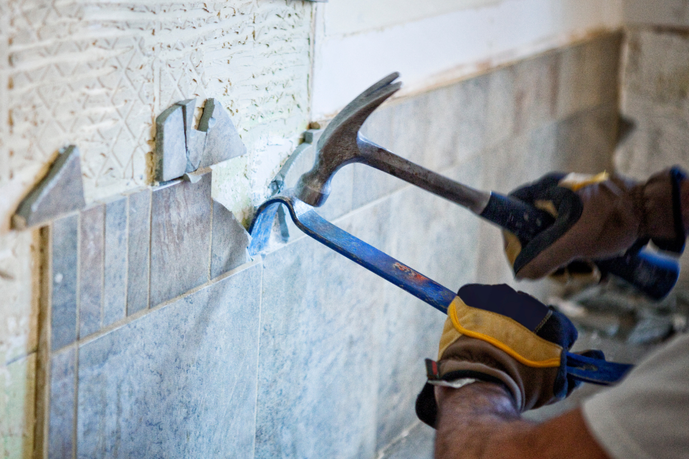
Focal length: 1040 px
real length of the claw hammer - 33.9 centimetres
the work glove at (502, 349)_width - 13.7 centimetres
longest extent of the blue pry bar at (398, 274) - 34.7 centimetres
